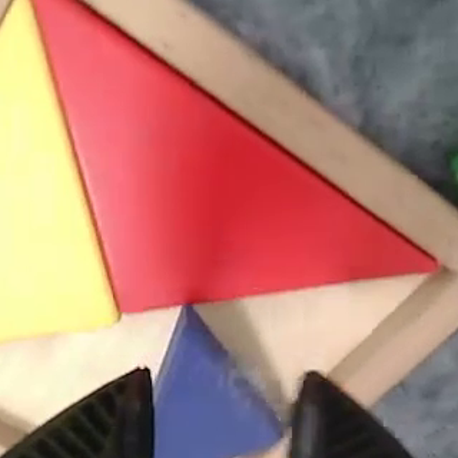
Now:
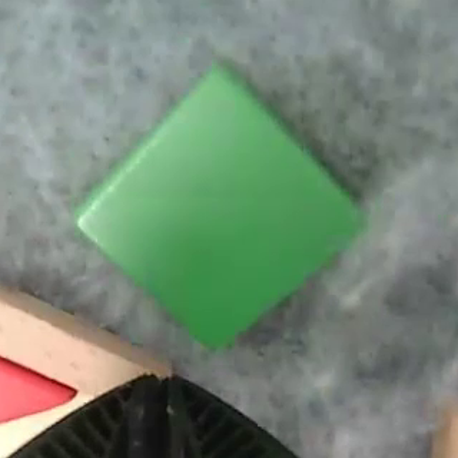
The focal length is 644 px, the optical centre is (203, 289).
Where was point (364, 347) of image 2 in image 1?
out of view
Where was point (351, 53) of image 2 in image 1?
out of view
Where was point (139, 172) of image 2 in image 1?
out of view
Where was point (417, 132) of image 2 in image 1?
out of view
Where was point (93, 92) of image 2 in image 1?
out of view
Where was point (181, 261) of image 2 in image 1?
out of view
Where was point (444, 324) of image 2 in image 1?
out of view
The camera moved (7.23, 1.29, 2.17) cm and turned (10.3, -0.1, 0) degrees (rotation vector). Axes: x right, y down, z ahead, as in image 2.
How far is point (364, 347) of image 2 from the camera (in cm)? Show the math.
In image 1: out of view, so can't triangulate
Depth ≈ 12.3 cm
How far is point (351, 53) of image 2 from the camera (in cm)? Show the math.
In image 1: out of view, so can't triangulate
Depth ≈ 10.6 cm
